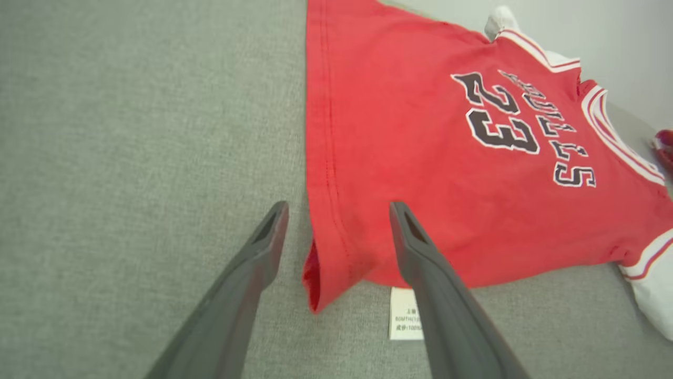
How far from the camera would you say the spot at (470,94) is (inches)?
approx. 9.0 in
How far from the camera would you say the spot at (473,81) is (inches)?
approx. 9.5 in
How far from the camera would you say the spot at (337,339) is (inches)?
approx. 4.9 in
How far from the camera would you say the spot at (64,55) is (inches)?
approx. 5.7 in
How far from the camera would you say the spot at (108,114) is (inches)?
approx. 5.3 in
How far from the camera would you say the spot at (409,306) is (inches)?
approx. 5.4 in
The spot at (426,27) is how far from the camera (inches)?
approx. 10.4 in
Quick check: how far is the spot at (426,27) from the spot at (409,306) (inches)?
approx. 10.5 in
